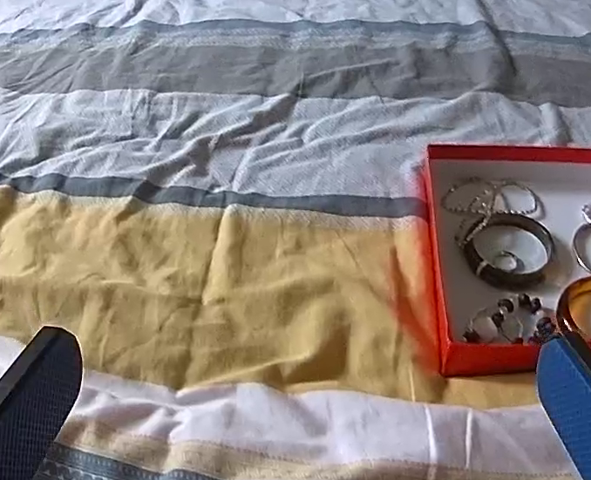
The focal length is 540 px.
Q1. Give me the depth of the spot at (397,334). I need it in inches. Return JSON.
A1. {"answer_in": 13.5}

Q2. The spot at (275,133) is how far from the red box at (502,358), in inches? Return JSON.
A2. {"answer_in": 13.1}

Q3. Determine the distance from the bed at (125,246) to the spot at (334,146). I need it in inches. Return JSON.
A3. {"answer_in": 8.8}

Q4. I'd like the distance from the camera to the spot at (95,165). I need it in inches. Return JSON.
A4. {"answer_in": 19.7}

